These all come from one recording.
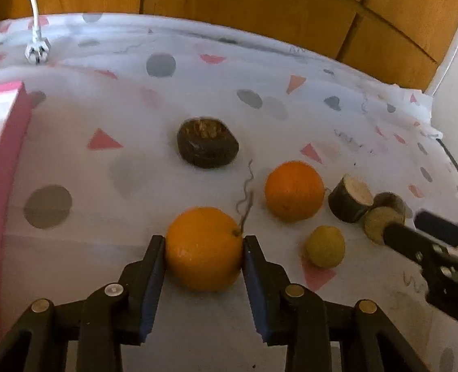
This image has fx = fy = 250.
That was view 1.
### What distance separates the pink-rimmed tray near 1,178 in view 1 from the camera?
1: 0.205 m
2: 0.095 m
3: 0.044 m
2

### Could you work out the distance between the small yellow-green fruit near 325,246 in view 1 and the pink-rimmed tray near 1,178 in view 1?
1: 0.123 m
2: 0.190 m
2

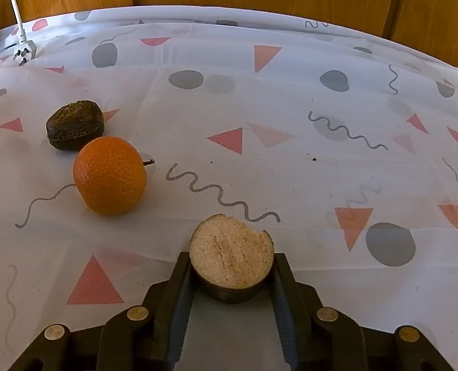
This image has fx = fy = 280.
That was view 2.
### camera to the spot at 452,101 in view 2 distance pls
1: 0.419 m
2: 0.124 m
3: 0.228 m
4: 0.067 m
3

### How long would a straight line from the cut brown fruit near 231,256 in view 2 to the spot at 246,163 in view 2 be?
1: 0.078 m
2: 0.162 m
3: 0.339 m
1

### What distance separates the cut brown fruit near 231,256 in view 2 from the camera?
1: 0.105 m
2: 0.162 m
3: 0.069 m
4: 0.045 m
1

